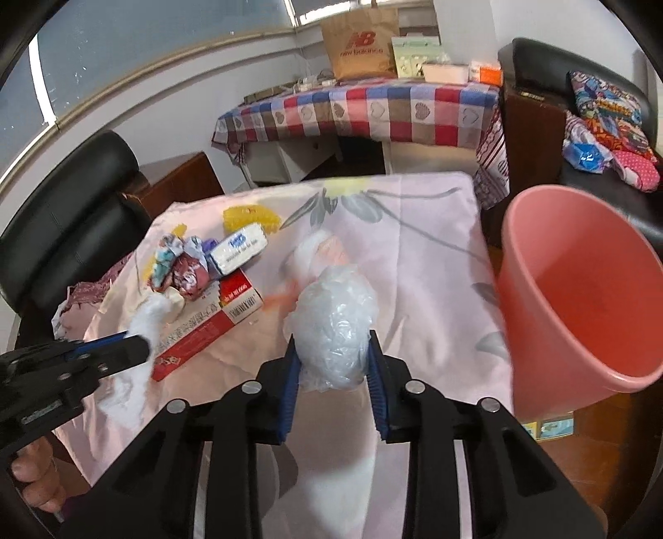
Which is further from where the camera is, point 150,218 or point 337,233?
point 150,218

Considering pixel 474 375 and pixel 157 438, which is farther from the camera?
pixel 474 375

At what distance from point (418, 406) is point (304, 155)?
1.338 metres

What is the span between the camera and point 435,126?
63.9cm

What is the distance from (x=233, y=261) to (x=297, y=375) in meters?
0.135

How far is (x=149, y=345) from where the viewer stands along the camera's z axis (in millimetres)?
132

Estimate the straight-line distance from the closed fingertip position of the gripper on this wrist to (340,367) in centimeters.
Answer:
2.9

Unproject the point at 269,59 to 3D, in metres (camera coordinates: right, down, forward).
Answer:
(-0.404, -1.367, 1.162)

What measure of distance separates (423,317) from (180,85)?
4.680 feet

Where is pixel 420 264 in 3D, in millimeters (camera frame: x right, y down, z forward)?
(74, -8, 207)

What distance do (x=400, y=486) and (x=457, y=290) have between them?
144 millimetres

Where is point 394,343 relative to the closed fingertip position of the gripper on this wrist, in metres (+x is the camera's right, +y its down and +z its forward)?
(0.042, 0.012, 0.039)

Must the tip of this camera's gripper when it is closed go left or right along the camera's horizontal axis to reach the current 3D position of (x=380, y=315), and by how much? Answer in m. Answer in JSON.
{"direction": "right", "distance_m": 0.035}

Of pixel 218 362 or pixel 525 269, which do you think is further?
pixel 218 362

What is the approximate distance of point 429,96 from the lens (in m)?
0.574

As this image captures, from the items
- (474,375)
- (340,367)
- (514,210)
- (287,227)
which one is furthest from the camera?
(287,227)

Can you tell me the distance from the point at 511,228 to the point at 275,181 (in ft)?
4.397

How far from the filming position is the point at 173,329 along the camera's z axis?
0.632 feet

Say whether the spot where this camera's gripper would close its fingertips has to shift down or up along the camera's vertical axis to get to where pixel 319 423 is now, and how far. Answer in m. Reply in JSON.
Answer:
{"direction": "down", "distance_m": 0.058}

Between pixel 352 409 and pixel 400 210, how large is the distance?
0.639ft

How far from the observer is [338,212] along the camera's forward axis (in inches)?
10.39

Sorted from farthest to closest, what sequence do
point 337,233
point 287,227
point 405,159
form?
point 405,159 → point 287,227 → point 337,233

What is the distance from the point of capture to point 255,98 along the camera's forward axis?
43.14 inches

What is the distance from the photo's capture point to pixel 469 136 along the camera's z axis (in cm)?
60.5

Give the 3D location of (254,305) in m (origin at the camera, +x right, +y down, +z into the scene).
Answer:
(-0.069, 0.028, 0.217)

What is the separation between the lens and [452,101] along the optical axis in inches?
21.54

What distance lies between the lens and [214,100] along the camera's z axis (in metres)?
1.035
